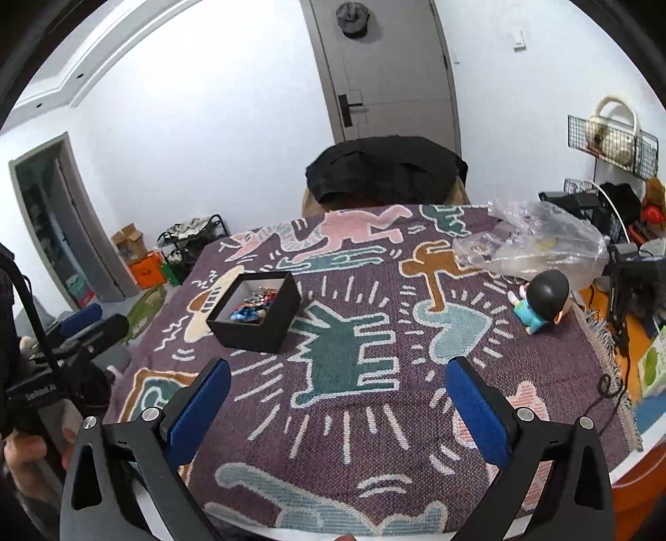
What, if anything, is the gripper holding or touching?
Nothing; the jaws are empty.
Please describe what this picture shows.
A wide-angle view shows a robot gripper over a table covered with an animal-patterned cloth, on which rest an open box of small items, a small figurine and a clear plastic bag, with a chair and doors beyond.
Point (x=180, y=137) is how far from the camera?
Roughly 144.7cm.
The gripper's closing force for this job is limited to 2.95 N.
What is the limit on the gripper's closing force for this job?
The closing force is limited to 2.95 N.
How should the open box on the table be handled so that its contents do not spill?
Keep it level and move it slowly.
